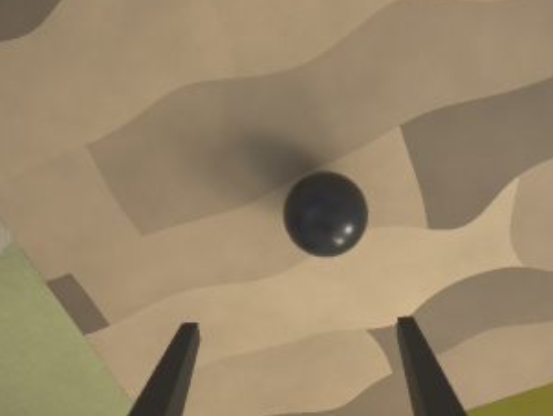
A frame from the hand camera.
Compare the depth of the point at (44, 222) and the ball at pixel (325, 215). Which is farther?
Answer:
the point at (44, 222)
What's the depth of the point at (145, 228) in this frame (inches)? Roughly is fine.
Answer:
around 10 in
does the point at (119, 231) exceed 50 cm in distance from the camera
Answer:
no
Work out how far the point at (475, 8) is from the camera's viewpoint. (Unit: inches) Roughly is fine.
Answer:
around 8 in
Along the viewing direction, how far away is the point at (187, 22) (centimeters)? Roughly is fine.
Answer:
around 20 cm
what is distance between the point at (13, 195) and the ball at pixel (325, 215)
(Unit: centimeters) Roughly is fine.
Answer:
around 15 cm
